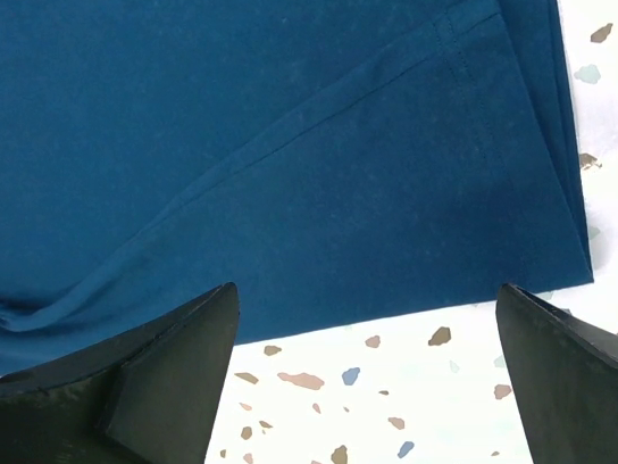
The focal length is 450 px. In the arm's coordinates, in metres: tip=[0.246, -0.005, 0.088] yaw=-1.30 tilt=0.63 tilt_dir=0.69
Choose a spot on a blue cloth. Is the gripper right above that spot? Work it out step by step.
Blue cloth: pixel (334, 137)
Where the gripper would land: (412, 228)
Gap right in the image ≈ -0.039 m
Gap up in the image ≈ 0.044 m
Image right, in the arm's axes = (cos(yaw), sin(yaw)) = (cos(-1.30), sin(-1.30)) = (0.267, -0.964)
Image up, in the arm's axes = (-sin(yaw), cos(yaw)) = (0.964, 0.267)
Move = gap right × image right + gap up × image up = -0.039 × (0.267, -0.964) + 0.044 × (0.964, 0.267) = (0.032, 0.049) m
New position = tip + move = (0.246, -0.005) + (0.032, 0.049) = (0.278, 0.044) m
Length of the move = √(0.032² + 0.049²) = 0.059 m
Lined up (within 0.02 m)? 0.059 ≥ 0.02, so no
